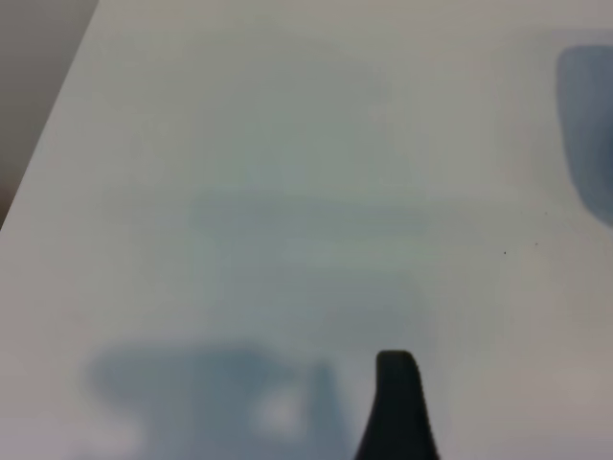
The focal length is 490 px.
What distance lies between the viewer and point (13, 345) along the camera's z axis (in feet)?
0.900

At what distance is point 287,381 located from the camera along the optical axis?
0.265 m

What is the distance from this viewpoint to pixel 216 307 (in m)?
0.287

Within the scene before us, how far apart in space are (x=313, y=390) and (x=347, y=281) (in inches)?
2.62

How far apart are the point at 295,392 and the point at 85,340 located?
120 mm

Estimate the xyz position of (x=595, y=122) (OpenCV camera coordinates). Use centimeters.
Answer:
(20.9, -7.0, 36.9)

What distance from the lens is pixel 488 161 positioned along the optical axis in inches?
13.64

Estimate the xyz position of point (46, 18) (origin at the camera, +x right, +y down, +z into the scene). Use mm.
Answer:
(-258, -193, 485)

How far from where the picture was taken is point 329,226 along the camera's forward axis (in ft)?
1.038

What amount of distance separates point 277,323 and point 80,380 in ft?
0.352

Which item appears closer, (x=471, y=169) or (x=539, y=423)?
(x=539, y=423)

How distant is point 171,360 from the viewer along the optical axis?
0.270m

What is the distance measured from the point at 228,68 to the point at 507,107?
0.710 feet

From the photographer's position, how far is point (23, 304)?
11.30 inches

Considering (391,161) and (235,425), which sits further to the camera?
(391,161)

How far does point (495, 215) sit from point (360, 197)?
88mm

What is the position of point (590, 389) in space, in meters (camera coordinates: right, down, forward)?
(0.148, 0.092, 0.266)

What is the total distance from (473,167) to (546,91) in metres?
0.101

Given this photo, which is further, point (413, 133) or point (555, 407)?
point (413, 133)

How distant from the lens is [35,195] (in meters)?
0.328

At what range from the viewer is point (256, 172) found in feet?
1.110
